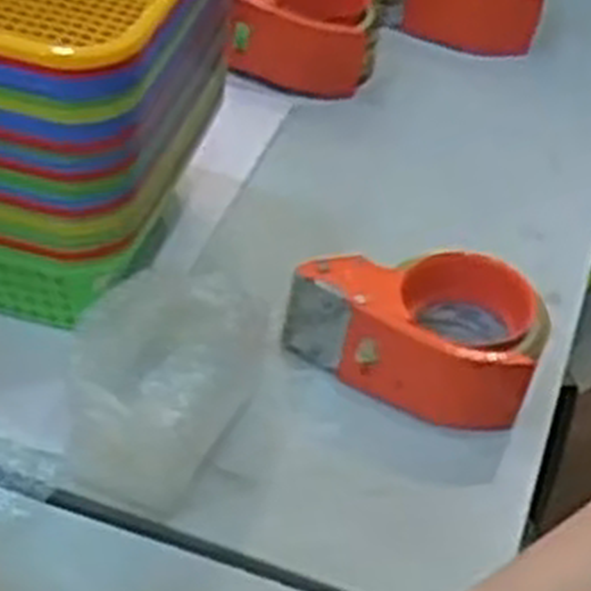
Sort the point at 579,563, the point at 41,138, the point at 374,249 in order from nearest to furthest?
the point at 579,563, the point at 41,138, the point at 374,249

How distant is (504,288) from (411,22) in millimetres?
386

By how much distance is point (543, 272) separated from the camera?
82.0cm

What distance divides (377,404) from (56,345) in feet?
0.638

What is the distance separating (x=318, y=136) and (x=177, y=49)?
0.304 meters

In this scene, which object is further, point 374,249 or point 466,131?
point 466,131

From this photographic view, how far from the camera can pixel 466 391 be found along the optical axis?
2.276 feet

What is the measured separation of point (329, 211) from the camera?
857mm

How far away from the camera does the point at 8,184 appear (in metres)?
0.614

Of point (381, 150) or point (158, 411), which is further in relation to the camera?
point (381, 150)

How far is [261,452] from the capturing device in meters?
0.675

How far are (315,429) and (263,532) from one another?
8.3 centimetres

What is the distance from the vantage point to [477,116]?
0.967m

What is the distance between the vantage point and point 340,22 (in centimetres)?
93.6

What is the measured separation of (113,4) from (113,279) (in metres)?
0.184

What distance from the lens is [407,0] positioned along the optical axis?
1029 millimetres

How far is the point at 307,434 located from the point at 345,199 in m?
0.236

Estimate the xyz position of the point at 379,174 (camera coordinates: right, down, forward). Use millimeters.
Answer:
(63, -91, 901)

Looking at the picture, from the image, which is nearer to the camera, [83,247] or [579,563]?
[579,563]

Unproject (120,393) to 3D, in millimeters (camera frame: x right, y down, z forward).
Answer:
(-89, 50, 606)

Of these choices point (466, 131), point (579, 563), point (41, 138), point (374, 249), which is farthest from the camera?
point (466, 131)

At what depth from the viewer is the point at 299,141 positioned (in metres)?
0.912

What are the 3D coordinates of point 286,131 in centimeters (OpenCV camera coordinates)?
(-0.7, -12.5, 91.7)
